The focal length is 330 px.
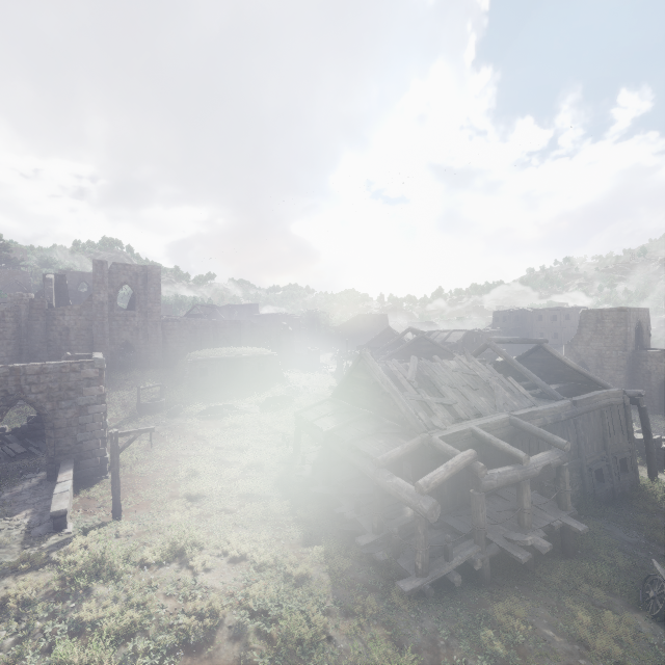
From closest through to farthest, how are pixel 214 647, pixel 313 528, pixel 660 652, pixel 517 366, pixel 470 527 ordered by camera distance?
pixel 214 647, pixel 660 652, pixel 470 527, pixel 313 528, pixel 517 366

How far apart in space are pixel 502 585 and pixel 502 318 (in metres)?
50.6

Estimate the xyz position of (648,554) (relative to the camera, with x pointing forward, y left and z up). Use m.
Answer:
(13.37, -12.72, -8.92)

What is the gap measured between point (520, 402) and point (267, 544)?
1334 cm

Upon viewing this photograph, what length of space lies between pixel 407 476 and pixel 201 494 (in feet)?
31.7

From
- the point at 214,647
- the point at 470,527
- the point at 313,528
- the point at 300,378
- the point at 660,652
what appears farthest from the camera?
the point at 300,378

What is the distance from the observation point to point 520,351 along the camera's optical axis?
2105 inches

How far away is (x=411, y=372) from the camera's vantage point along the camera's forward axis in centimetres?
1686

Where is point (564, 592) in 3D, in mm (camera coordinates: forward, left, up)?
(10648, -7437, -8336)

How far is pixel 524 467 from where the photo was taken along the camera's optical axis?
1206cm

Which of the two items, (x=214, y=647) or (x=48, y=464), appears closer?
(x=214, y=647)

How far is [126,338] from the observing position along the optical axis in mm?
34000

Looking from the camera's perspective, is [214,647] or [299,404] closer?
[214,647]

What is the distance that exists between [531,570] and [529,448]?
17.1ft

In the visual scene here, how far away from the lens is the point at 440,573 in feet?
33.2

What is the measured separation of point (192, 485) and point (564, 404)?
18.4 metres

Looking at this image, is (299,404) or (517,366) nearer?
(517,366)

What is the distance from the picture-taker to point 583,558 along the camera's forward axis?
12727 mm

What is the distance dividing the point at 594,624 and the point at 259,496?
40.8 ft

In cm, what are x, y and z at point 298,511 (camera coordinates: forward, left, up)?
(1412, 143, -761)

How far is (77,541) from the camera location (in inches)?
418

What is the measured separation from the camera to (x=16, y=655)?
7191 millimetres

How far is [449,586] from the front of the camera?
408 inches
